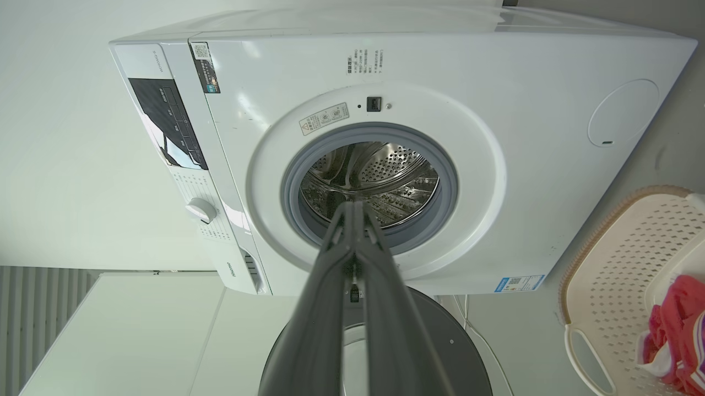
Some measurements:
### Between the machine near (495,83) and the surface at (282,193), how far is it?
(1) 15.4 inches
(2) 56.8 inches
(3) 29.6 inches
1

### Which is nearest the camera out of the surface at (224,103) and the surface at (180,268)?
(1) the surface at (180,268)
(2) the surface at (224,103)
2

### Given the surface at (282,193) and the machine near (495,83), return the one closer to the camera.
(1) the surface at (282,193)
(2) the machine near (495,83)
2

### Tell me the distance from the camera to the surface at (278,221).
(1) 22.2 inches
(2) 12.3 inches
(3) 40.1 inches
1

### What's the range from the camera to the surface at (128,122)?
(1) 37.6 inches
(2) 18.4 inches
(3) 76.5 inches
1

### Tell me how far into the scene the surface at (110,308) sits, measured from the camera.
(1) 52.3 inches
(2) 113.8 inches
(3) 24.0 inches
(4) 11.0 inches
1

